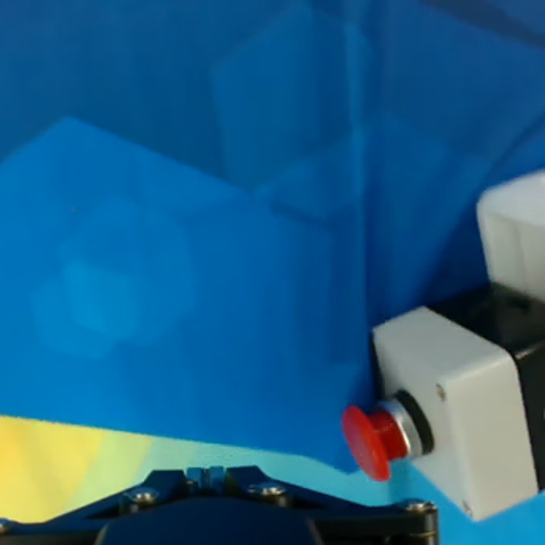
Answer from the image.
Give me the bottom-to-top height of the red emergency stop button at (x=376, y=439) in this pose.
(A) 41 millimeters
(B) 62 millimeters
A

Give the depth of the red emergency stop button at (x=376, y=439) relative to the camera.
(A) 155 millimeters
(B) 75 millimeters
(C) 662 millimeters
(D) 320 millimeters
D

